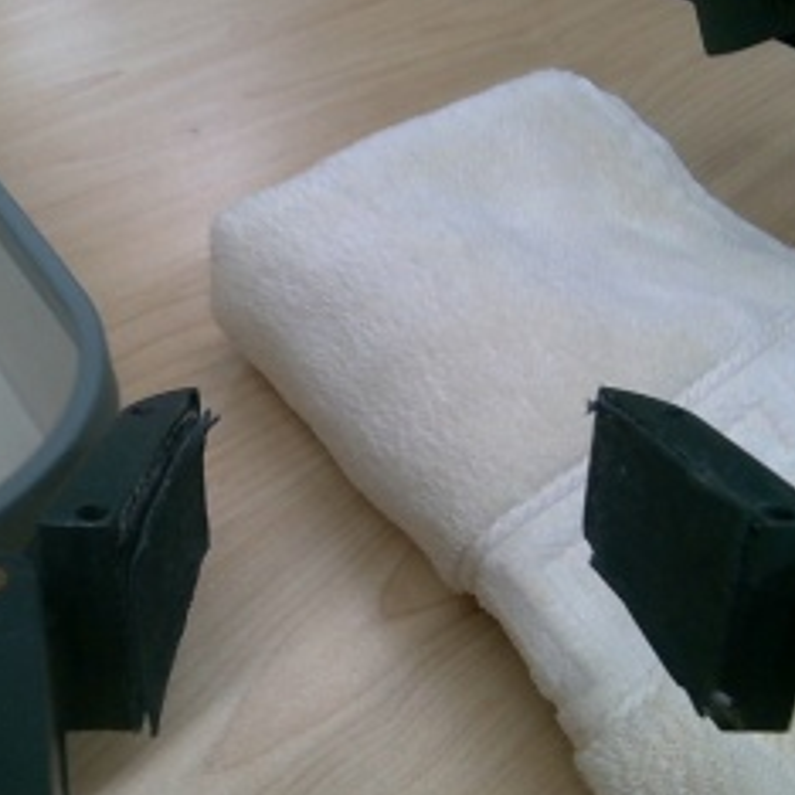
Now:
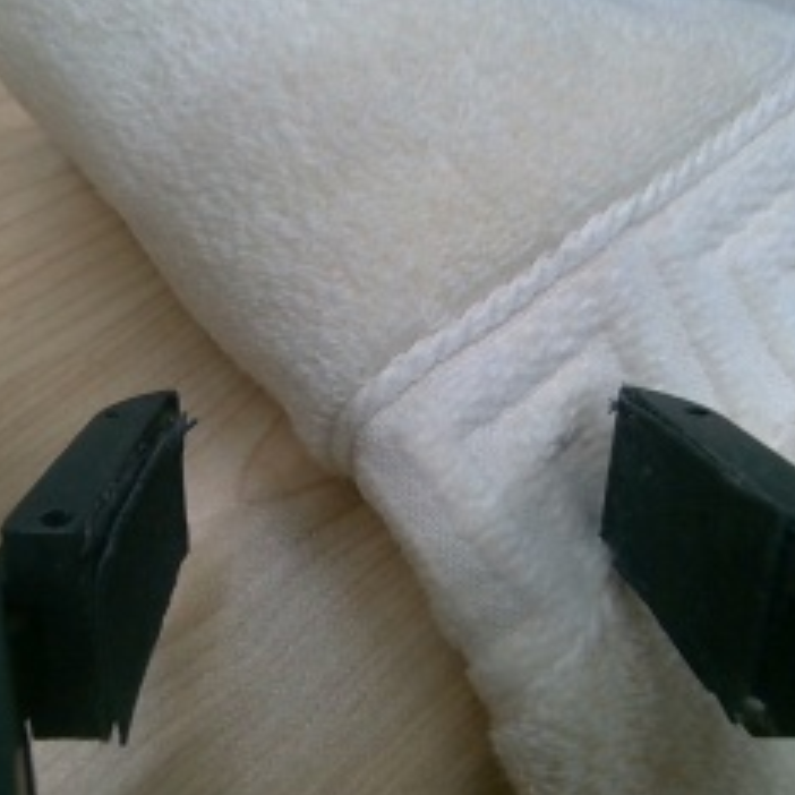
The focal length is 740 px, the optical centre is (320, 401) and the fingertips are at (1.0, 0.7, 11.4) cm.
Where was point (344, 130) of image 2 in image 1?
[465, 381]
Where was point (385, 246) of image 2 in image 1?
[491, 450]
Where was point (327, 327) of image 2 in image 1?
[458, 499]
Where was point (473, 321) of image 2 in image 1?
[546, 495]
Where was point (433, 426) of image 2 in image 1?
[523, 559]
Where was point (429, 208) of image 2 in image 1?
[517, 428]
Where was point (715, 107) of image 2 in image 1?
[689, 371]
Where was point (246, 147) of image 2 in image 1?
[404, 390]
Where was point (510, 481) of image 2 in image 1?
[574, 592]
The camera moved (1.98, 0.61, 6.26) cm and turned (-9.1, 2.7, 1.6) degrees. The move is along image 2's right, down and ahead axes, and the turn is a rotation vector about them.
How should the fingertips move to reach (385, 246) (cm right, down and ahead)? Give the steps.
Match in image 1: (491, 450)
Lens distortion: small
With the camera's turn undone = (491, 450) rotated by (9.1, -2.7, -1.6) degrees = (455, 328)
Shift in y = 328 - 246 = 82 px
Pixels from centre = 328 - 401 = -73 px
Depth = (focal length · move down - pixels from centre · move ahead) / shift = (740 · 0.61 - (-73) · 6.26) / 82 = (451.4 - (-456.98)) / 82 = 908.38 / 82 = 11.1 cm
Right of the camera = (x - centre x) · depth / focal length = (385 - 320) · 11.1 / 740 = 1.0 cm
Down from the camera = (y - centre y) · depth / focal length = (246 - 401) · 11.1 / 740 = -2.3 cm
From the fingertips = (right, down, depth) - fingertips = (1.0, -2.3, 11.1) - (1.0, 0.7, 11.4) = (0.0, -3.0, -0.3) cm
Between the fingers? no
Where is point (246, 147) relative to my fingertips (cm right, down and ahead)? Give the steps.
Match in image 1: (404, 390)
Lens distortion: small
With the camera's turn undone = (404, 390) rotated by (9.1, -2.7, -1.6) degrees = (368, 270)
Shift in y = 270 - 147 = 123 px
Pixels from centre = 270 - 401 = -131 px
Depth = (focal length · move down - pixels from centre · move ahead) / shift = (740 · 0.61 - (-131) · 6.26) / 123 = (451.4 - (-820.06)) / 123 = 1271.46 / 123 = 10.3 cm
Right of the camera = (x - centre x) · depth / focal length = (246 - 320) · 10.3 / 740 = -1.0 cm
Down from the camera = (y - centre y) · depth / focal length = (147 - 401) · 10.3 / 740 = -3.5 cm
From the fingertips = (right, down, depth) - fingertips = (-1.0, -3.5, 10.3) - (1.0, 0.7, 11.4) = (-2.0, -4.2, -1.1) cm
Between the fingers? no
